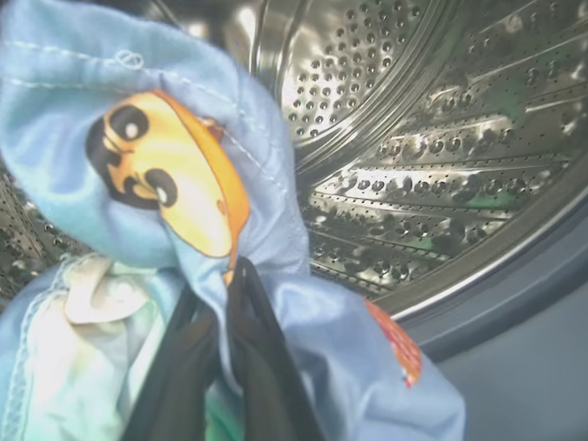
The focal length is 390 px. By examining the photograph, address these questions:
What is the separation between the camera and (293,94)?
15.51 inches

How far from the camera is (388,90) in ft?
1.378

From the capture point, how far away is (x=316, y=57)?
1.251ft

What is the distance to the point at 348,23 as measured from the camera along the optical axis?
369 millimetres

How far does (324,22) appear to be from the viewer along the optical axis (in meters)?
0.362

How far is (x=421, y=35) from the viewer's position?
1.293 ft
